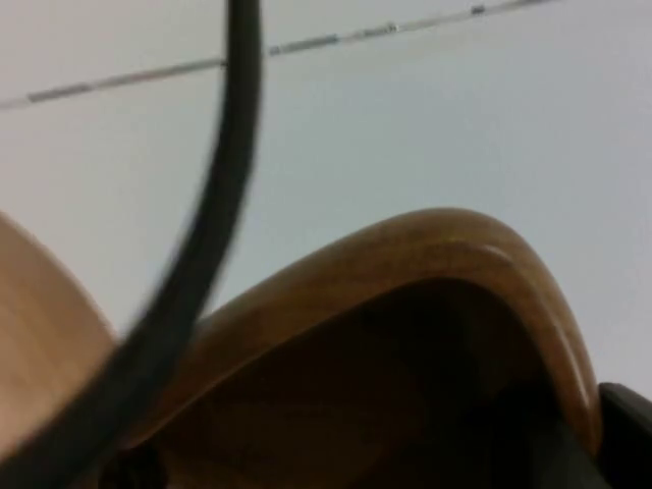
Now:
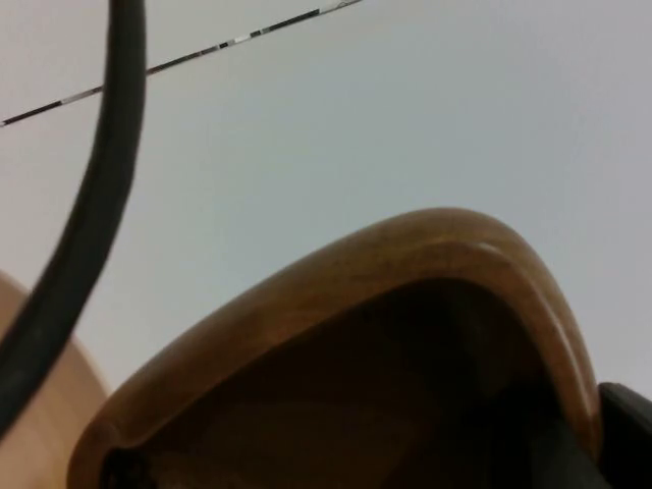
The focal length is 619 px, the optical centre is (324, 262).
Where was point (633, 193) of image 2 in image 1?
[646, 248]
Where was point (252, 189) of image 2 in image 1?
[271, 198]
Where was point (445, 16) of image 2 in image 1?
[485, 54]
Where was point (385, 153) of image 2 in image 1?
[408, 179]
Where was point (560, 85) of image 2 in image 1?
[589, 134]
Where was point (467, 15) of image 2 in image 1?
[506, 56]
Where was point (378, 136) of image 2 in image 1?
[404, 161]
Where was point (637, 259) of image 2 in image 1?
[642, 314]
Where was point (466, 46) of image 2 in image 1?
[501, 85]
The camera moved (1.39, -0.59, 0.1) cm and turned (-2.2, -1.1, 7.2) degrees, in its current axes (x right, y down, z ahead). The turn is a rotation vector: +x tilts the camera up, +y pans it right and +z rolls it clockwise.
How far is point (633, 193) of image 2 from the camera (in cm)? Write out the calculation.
In image 1: (646, 248)
Lens distortion: small
With the camera's turn undone = (646, 248) rotated by (2.2, 1.1, -7.2) degrees = (656, 182)
Shift in x = 656 − 633 = 23 px
Pixels from centre = 656 − 324 = 332 px
Depth = (focal length × move right − pixels from centre × move ahead) / shift = (619 × 1.39 − 332 × 0.1) / 23 = (860.41 − 33.2) / 23 = 827.21 / 23 = 36.0 cm
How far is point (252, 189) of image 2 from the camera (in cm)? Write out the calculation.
In image 1: (271, 198)
Lens distortion: small
With the camera's turn undone = (271, 198) rotated by (2.2, 1.1, -7.2) degrees = (274, 180)
Shift in x = 274 − 252 = 22 px
Pixels from centre = 274 − 324 = -50 px
Depth = (focal length × move right − pixels from centre × move ahead) / shift = (619 × 1.39 − (-50) × 0.1) / 22 = (860.41 − (-5)) / 22 = 865.41 / 22 = 39.3 cm
